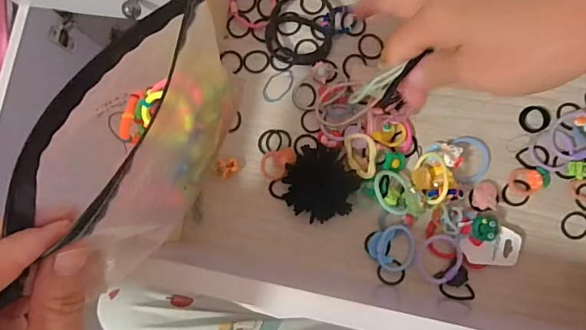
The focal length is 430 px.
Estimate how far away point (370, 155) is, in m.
0.316
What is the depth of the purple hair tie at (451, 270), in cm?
32.3
